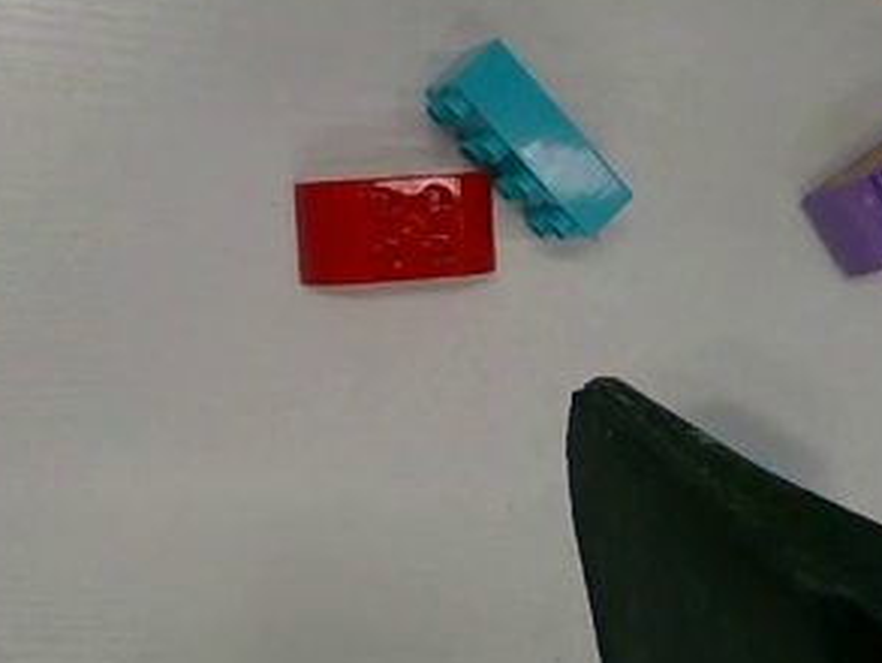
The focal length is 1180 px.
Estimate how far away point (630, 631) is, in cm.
12.1
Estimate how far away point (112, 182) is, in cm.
35.5
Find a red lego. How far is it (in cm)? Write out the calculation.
Position in the image: (365, 230)
Endpoints: (300, 235), (492, 224)
Span in the image = √((492 - 300)² + (235 - 224)²) = 192 px
Real span ≈ 5.8 cm
Distance = focal length × real span / span in the image = 1180 × 5.8 / 192 = 35.6 cm
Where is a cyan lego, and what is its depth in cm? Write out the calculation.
Position in the image: (498, 113)
Endpoints: (455, 66), (598, 230)
Span in the image = √((598 - 455)² + (230 - 66)²) = 218 px
Real span ≈ 6.4 cm
Distance = focal length × real span / span in the image = 1180 × 6.4 / 218 = 34.6 cm
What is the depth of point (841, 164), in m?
0.395
